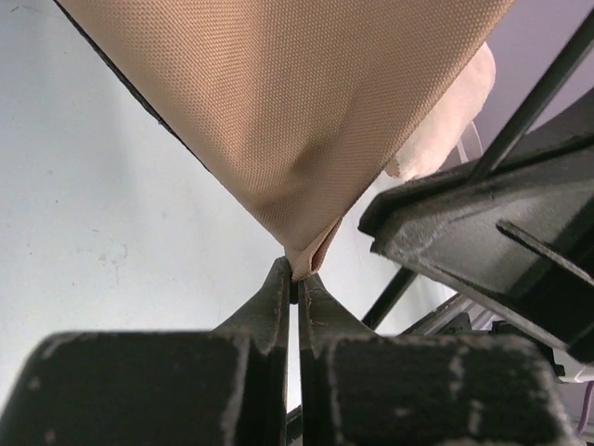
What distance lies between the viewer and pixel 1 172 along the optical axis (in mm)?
190

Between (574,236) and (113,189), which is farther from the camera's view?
(113,189)

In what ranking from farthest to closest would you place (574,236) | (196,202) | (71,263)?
1. (196,202)
2. (71,263)
3. (574,236)

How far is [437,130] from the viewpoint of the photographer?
403 mm

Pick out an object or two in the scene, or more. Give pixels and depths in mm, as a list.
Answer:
- black pole (543,88): 92 mm
- tan corner fabric (297,122): 116 mm

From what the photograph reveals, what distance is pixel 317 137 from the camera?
0.383 feet

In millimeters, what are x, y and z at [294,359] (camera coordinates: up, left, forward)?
(-34, 1, 92)

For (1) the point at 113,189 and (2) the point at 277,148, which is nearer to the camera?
(2) the point at 277,148

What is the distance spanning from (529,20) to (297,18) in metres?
0.829

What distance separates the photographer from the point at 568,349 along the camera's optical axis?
0.386 feet

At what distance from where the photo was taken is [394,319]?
1.518 ft

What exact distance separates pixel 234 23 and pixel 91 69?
18.4 centimetres

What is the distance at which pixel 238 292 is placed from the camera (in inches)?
11.36

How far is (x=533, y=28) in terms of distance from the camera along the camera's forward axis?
703 mm

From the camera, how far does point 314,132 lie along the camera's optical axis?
11.6 centimetres

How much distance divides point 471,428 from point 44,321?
0.224 meters

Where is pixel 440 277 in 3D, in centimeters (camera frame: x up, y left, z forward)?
(-1.5, -4.1, 10.5)

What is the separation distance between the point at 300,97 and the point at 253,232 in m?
0.209
